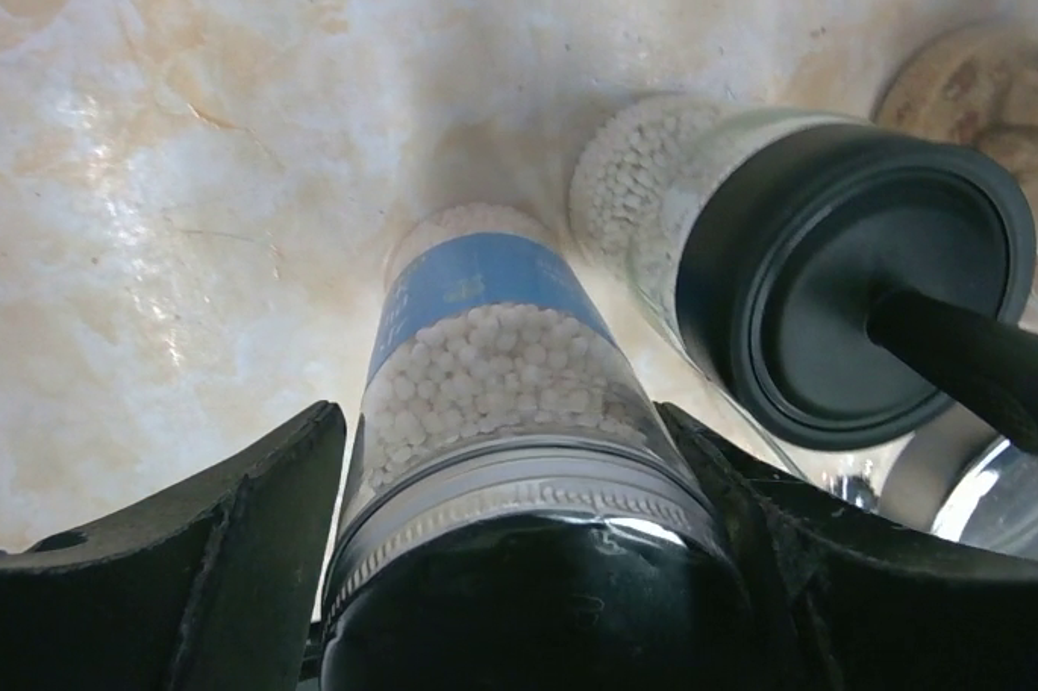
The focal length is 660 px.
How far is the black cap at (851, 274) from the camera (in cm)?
11.3
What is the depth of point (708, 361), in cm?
12.6
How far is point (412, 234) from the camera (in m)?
0.207
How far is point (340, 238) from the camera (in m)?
0.209
